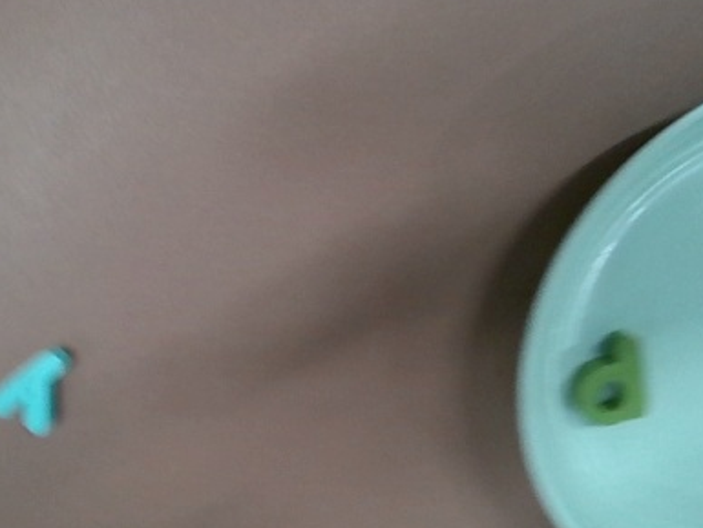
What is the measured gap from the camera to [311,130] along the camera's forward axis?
24.0 cm

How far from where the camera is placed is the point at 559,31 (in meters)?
0.241

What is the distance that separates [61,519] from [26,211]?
0.408 feet

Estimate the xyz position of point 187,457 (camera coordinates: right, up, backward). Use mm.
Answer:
(-63, -75, -264)

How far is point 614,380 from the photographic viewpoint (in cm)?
26.2

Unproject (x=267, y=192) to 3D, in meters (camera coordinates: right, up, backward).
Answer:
(-0.029, 0.024, -0.244)

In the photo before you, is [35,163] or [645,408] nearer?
[35,163]

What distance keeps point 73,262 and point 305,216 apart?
0.084m

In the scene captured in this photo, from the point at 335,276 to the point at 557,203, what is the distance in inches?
3.16

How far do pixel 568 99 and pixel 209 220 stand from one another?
0.415 ft

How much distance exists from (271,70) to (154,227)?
0.066 m

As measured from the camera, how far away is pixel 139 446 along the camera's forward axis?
10.28 inches

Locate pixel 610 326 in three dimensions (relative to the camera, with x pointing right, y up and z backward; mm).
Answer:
(91, -22, -261)

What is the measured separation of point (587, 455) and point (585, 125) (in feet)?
0.390

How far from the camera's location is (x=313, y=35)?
0.233 meters

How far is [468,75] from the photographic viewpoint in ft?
0.791

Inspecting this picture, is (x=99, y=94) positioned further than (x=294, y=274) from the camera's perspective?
No

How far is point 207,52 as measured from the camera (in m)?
0.231

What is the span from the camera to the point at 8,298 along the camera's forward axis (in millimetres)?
243

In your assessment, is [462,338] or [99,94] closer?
[99,94]

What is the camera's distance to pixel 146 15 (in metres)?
0.227
